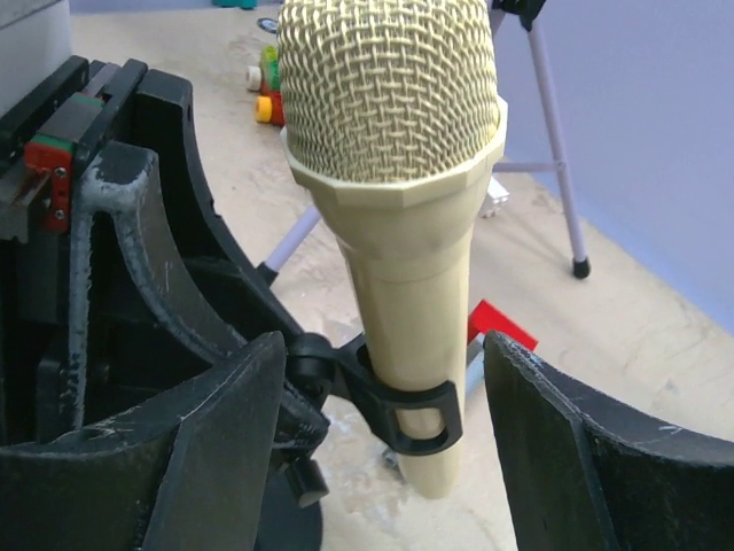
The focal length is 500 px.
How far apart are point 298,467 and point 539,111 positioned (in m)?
0.65

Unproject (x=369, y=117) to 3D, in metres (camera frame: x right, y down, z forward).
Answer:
(0.001, -0.031, 0.098)

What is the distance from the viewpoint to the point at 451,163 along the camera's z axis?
0.10 m

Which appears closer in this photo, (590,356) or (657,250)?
(590,356)

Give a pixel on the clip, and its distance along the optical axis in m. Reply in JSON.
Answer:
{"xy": [412, 411], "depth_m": 0.168}

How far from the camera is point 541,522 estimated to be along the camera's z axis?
93 mm

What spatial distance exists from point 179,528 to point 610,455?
0.06 meters

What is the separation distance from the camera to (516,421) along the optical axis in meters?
0.11

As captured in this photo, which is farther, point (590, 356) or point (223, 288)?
point (590, 356)

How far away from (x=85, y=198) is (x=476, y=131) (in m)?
0.08

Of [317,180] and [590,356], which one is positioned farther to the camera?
[590,356]

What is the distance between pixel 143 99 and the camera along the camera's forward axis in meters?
0.13

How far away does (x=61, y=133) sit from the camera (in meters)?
0.10

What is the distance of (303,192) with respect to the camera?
0.52m

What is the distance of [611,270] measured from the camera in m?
0.62

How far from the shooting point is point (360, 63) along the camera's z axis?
0.09 m

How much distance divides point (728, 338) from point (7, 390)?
73.7 cm

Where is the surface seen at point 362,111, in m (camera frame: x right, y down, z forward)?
(-0.001, -0.032, 0.098)
